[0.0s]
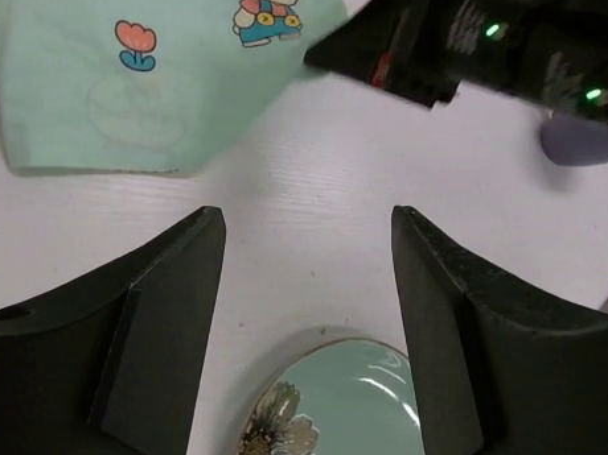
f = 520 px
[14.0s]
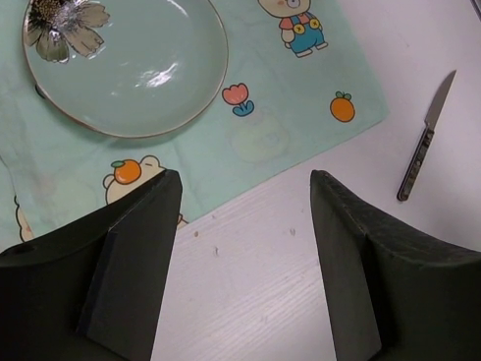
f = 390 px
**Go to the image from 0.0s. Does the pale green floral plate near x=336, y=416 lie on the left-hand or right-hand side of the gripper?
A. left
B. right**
B. right

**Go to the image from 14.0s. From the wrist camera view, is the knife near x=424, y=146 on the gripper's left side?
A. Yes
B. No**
B. No

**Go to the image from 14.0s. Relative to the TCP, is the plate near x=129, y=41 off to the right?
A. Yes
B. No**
B. No

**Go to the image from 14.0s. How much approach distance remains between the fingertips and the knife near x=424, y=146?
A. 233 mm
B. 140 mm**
A. 233 mm

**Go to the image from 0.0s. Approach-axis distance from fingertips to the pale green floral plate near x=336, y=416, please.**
14 mm.

